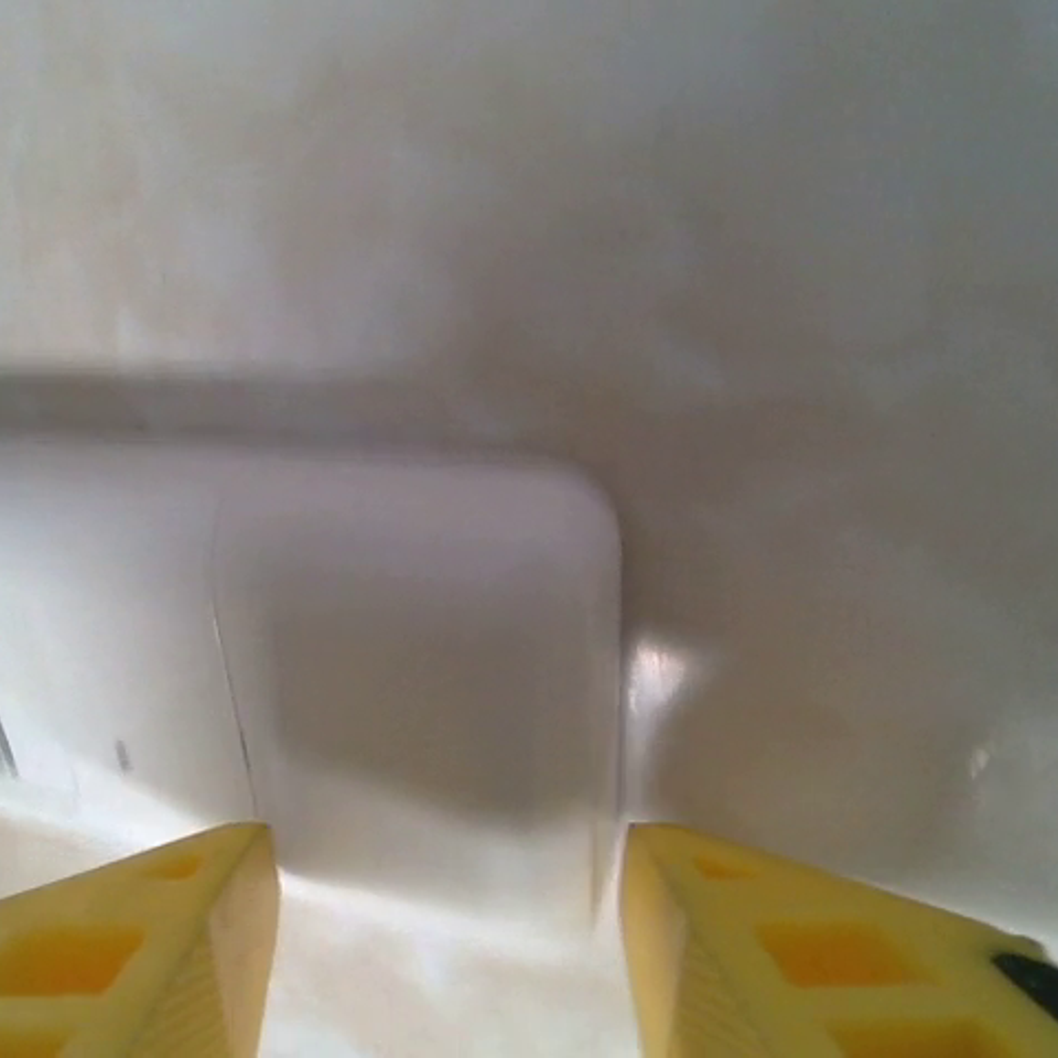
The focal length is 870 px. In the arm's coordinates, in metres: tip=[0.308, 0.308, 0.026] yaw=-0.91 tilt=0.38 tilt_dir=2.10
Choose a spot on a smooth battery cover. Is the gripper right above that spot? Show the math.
Smooth battery cover: pixel (422, 640)
Going straight down, the gripper lands at: (449, 865)
Error right in the picture ≈ -0.001 m
Error up in the picture ≈ 0.029 m
Picture right, in the arm's axes = (cos(yaw), sin(yaw)) = (cos(-0.91), sin(-0.91)) = (0.614, -0.790)
Picture up, in the arm's axes = (-sin(yaw), cos(yaw)) = (0.790, 0.614)
Move = error right * picture right + error up * picture up = -0.001 * (0.614, -0.790) + 0.029 * (0.790, 0.614) = (0.022, 0.019) m
Goal = tip + move = (0.308, 0.308) + (0.022, 0.019) = (0.330, 0.327) m
Length of the move = sqrt(0.022^2 + 0.019^2) = 0.029 m
Lined up (within 0.02 m)? 0.029 >= 0.02, so no
